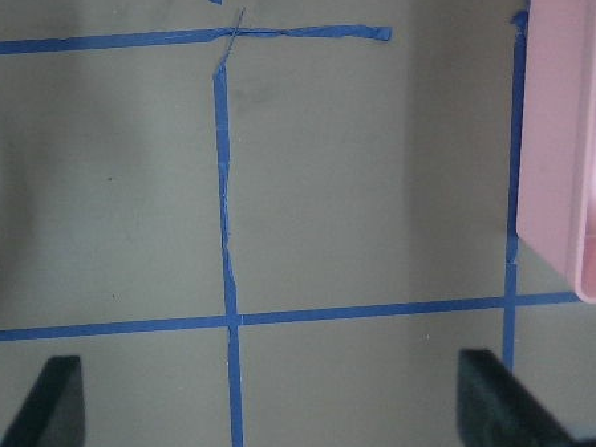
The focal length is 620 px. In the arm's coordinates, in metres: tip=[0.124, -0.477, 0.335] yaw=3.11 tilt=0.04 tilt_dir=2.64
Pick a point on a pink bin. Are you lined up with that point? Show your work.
Pink bin: at (582, 137)
Going straight down, the gripper lands at: (225, 167)
Offset right in the picture ≈ 0.229 m
Offset up in the picture ≈ 0.028 m
Picture right, in the arm's axes = (cos(yaw), sin(yaw)) = (cos(3.11), sin(3.11)) = (-1.000, 0.032)
Picture up, in the arm's axes = (-sin(yaw), cos(yaw)) = (-0.032, -1.000)
Move = offset right × picture right + offset up × picture up = 0.229 × (-1.000, 0.032) + 0.028 × (-0.032, -1.000) = (-0.230, -0.021) m
Goal = tip + move = (0.124, -0.477) + (-0.230, -0.021) = (-0.106, -0.498) m
Distance to move = √((-0.230)² + (-0.021)²) = 0.231 m
Lined up (within 0.02 m)? 0.231 ≥ 0.02, so no
